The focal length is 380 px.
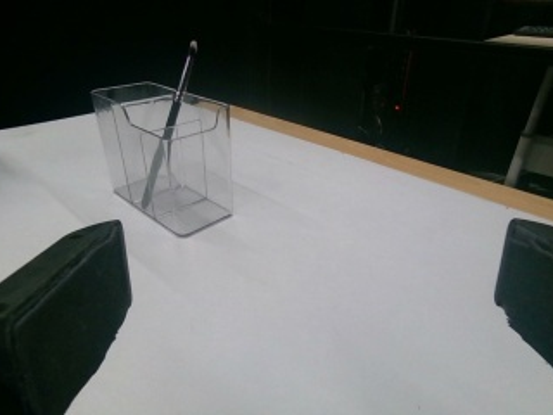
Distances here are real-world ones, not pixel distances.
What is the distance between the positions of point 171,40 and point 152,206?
0.987 metres

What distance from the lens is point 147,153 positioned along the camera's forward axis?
296 mm

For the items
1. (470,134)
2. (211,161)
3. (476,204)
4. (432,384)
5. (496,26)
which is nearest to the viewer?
(432,384)

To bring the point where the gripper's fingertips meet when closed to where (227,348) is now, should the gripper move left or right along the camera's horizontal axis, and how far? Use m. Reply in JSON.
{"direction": "left", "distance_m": 0.038}

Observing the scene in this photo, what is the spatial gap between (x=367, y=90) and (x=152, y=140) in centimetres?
171.5

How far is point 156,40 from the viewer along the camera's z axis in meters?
1.099

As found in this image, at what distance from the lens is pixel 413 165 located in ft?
1.630

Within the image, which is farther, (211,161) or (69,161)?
(69,161)

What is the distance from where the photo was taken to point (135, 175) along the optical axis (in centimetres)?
33.0

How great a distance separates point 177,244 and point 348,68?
149.2 centimetres

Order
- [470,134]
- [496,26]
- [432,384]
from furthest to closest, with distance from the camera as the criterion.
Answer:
[470,134] > [496,26] > [432,384]

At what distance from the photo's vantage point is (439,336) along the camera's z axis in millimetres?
230

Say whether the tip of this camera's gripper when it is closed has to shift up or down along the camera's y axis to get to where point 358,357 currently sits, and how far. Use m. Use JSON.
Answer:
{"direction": "down", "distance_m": 0.080}

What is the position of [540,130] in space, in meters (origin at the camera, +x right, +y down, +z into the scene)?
(1.019, -0.297, 1.438)

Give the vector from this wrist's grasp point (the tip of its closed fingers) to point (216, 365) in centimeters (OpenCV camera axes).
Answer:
(-4.2, 8.2, 9.7)

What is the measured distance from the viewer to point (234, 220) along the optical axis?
13.43 inches

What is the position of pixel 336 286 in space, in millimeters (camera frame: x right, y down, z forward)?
(42, 56, 267)

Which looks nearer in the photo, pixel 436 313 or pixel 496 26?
pixel 436 313

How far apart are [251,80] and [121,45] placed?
0.618 m

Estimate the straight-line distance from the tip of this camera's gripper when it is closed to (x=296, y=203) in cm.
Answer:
26.2

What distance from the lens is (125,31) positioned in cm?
100.8

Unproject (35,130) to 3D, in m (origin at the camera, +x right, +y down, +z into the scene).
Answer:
(-0.354, -0.113, 0.548)

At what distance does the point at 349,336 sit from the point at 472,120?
169.0 centimetres

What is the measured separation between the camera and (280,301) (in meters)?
0.254

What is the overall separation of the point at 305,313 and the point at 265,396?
0.206 ft

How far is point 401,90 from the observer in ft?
6.619

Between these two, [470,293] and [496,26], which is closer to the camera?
[470,293]
